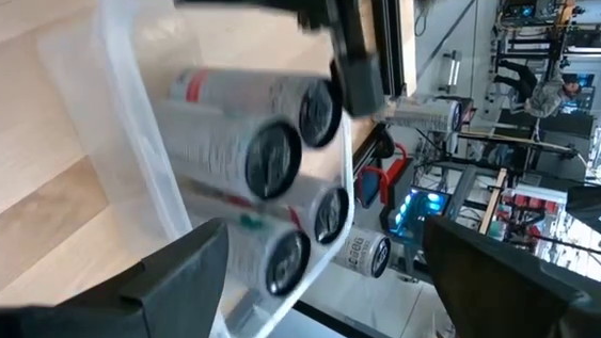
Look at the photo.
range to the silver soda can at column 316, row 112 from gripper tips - 15.7 centimetres.
